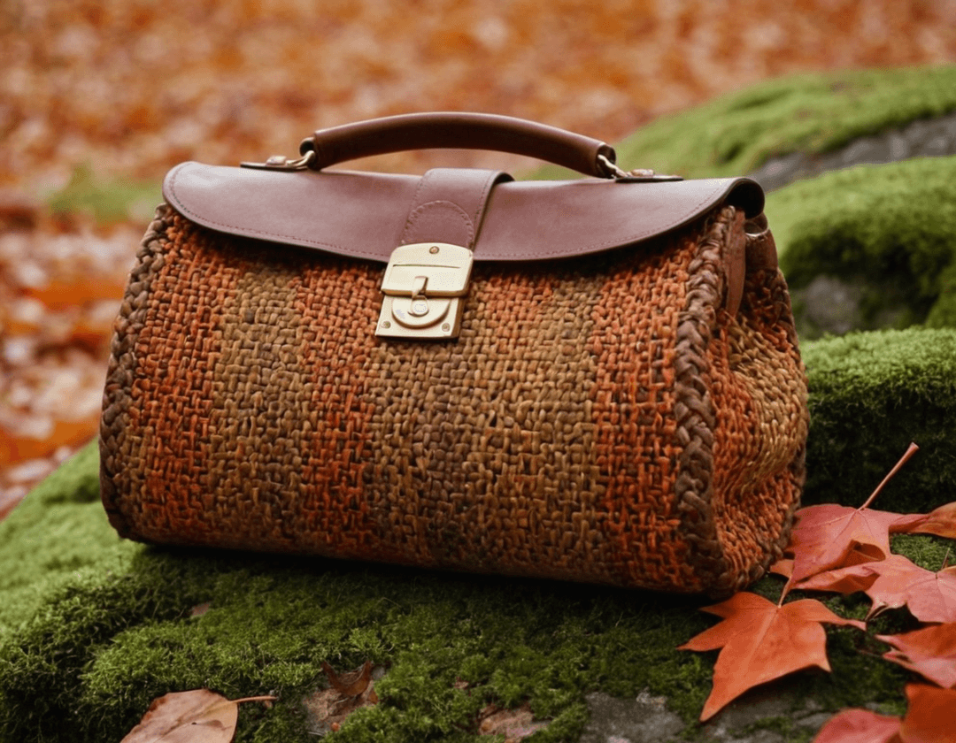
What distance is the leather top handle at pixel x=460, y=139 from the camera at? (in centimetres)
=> ~68.0 cm
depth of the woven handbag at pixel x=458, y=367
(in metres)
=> ~0.614 m
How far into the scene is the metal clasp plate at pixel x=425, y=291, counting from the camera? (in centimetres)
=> ~62.7 cm
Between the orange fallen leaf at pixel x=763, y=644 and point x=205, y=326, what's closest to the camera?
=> the orange fallen leaf at pixel x=763, y=644
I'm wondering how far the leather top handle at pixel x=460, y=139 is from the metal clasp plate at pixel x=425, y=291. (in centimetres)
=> ~9.5 cm
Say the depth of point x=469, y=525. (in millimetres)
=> ~605 mm
